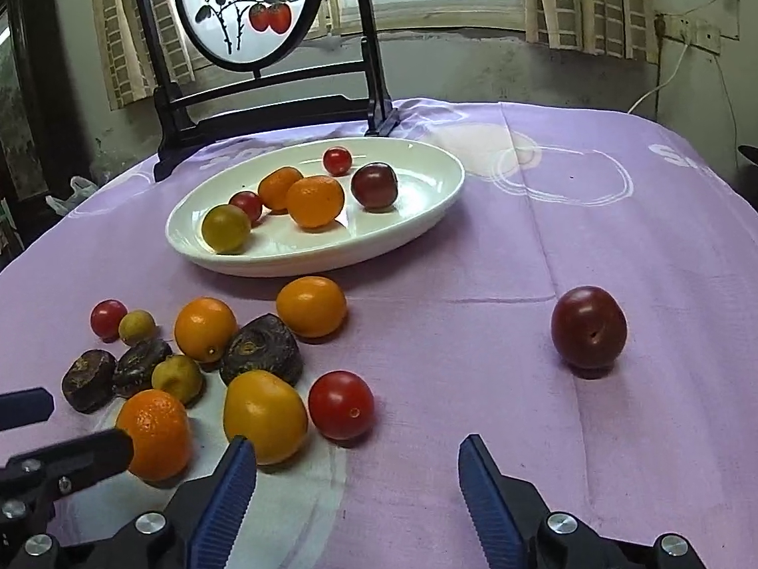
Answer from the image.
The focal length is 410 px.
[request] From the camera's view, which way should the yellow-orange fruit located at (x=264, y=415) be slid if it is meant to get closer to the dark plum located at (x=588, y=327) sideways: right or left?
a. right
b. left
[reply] a. right
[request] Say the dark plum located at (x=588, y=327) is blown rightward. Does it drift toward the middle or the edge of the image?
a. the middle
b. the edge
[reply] b. the edge
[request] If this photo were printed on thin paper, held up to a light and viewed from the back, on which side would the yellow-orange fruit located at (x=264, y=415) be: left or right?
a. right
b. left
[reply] a. right
